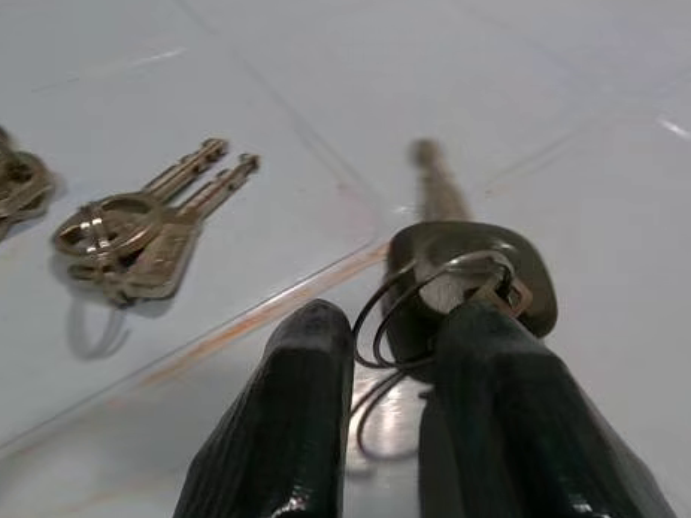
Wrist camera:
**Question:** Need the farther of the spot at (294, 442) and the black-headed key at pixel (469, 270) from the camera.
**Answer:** black-headed key at pixel (469, 270)

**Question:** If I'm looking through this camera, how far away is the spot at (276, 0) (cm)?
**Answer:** 23.5

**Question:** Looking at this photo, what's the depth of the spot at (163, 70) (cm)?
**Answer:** 18.7

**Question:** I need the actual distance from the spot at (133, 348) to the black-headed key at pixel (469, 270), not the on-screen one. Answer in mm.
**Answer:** 72

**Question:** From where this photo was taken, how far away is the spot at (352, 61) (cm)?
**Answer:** 20.1

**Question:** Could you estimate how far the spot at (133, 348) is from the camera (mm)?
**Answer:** 120

